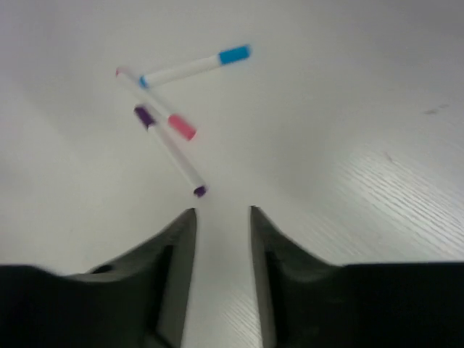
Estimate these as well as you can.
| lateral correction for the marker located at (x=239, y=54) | right |
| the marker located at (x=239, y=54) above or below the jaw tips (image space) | above |
